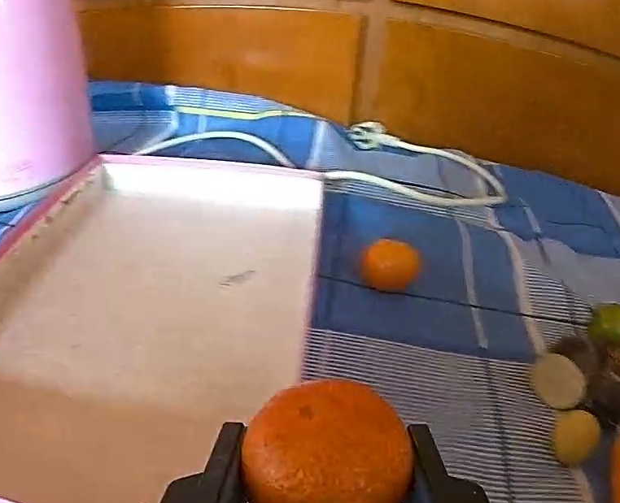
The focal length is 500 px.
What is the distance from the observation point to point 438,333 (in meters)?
0.286

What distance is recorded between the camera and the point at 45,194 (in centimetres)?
36.8

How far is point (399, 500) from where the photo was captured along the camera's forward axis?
0.310ft

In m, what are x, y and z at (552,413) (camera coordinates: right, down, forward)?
(0.131, 0.085, 0.236)

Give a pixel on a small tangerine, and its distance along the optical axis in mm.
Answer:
(390,263), 305 mm

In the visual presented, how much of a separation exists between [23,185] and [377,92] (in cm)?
36.6

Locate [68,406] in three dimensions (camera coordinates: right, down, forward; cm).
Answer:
(-11.2, 6.9, 20.4)

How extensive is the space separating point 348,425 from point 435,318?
0.697 ft

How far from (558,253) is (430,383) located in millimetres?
209

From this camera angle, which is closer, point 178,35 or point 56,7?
point 56,7

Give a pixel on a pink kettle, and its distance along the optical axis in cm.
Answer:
(2, 64), 30.7 cm

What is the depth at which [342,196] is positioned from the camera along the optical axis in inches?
15.85

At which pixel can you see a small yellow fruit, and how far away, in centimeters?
[575, 435], 20.3 centimeters

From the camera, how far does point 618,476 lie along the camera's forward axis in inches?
7.14

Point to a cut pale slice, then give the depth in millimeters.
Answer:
[559, 381], 234 millimeters

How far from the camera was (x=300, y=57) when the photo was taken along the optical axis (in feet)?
1.669

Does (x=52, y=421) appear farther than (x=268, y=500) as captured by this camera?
Yes

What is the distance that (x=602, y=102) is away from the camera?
491 mm

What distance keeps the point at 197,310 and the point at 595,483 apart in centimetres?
22.8

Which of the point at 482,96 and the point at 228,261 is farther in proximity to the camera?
the point at 482,96

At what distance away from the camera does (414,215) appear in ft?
1.277
